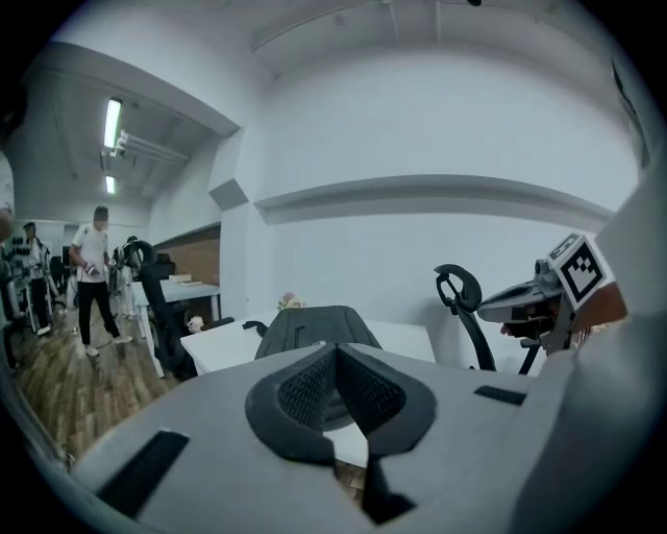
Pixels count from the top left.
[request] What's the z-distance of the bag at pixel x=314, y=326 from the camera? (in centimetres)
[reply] 51.9 cm
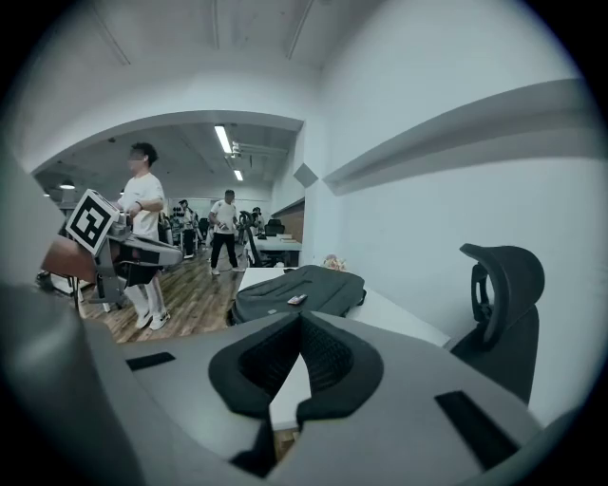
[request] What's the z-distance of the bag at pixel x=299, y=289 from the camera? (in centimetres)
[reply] 51.8 cm
